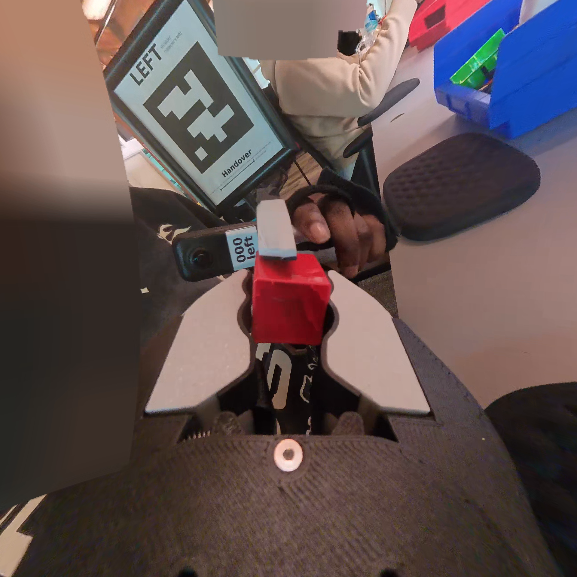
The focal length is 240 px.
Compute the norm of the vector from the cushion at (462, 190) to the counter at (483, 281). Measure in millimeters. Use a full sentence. The distance from the cushion at (462, 190) to the counter at (483, 281) is 112 millimeters.
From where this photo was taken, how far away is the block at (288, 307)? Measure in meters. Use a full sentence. The range from the camera to the block at (288, 307) is 0.100 meters.
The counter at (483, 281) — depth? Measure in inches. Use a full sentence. From the viewpoint of this photo, the counter at (483, 281) is 7.5 inches away.
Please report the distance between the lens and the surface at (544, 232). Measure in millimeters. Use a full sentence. From the lens, the surface at (544, 232) is about 188 millimeters away.
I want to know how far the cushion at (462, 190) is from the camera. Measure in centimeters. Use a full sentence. The range from the camera to the cushion at (462, 190) is 24.8 centimeters.
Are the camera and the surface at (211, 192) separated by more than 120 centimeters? No.
